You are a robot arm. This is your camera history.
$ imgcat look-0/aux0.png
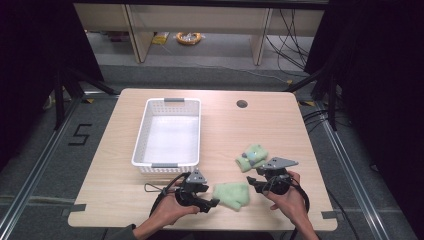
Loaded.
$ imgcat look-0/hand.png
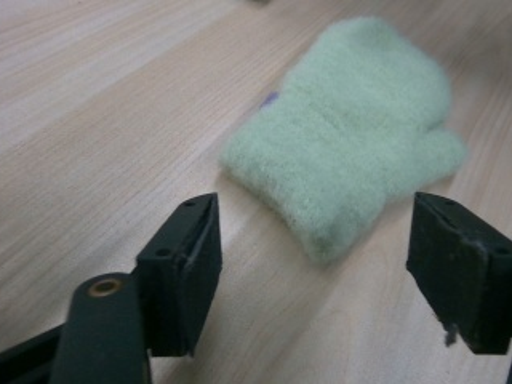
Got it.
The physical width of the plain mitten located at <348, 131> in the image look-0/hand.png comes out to 6.7 cm.
